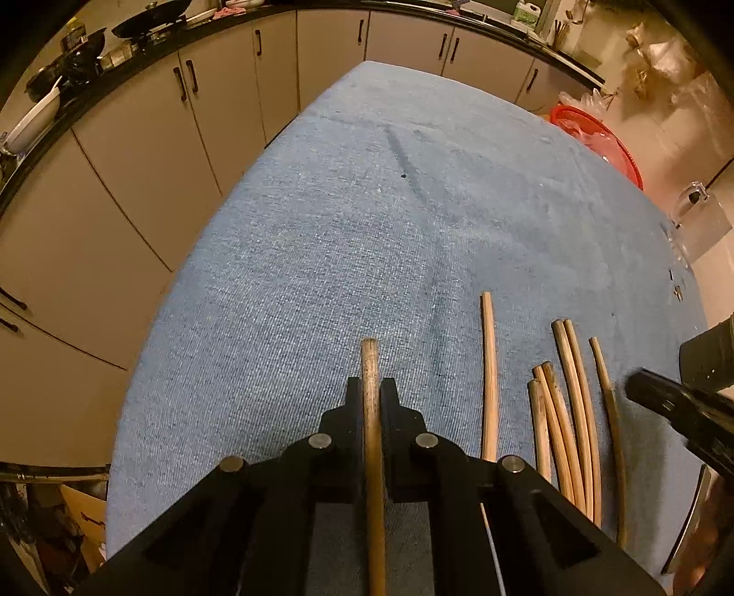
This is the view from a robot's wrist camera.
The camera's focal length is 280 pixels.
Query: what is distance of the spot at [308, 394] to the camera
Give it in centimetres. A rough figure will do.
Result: 12 cm.
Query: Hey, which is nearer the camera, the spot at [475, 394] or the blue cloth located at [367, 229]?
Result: The spot at [475, 394].
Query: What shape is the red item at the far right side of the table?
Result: Round, with a curved rim
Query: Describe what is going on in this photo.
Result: A black gripper holds a thin wooden stick over a table covered in blue fabric, with several more sticks lying to the right. Part of another dark device is visible at the right edge. Behind the table is a kitchen with pale cabinets, a dark countertop and some cookware.
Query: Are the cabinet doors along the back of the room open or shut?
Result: They are shut.
